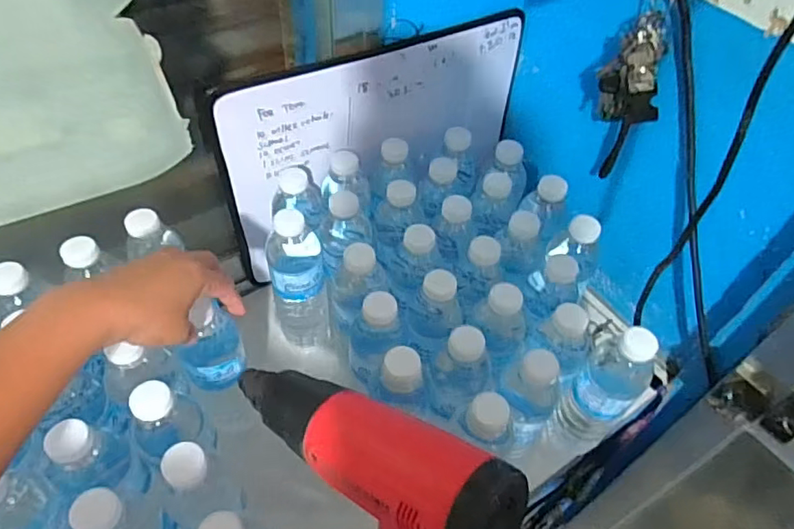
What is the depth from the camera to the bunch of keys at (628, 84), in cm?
56.8
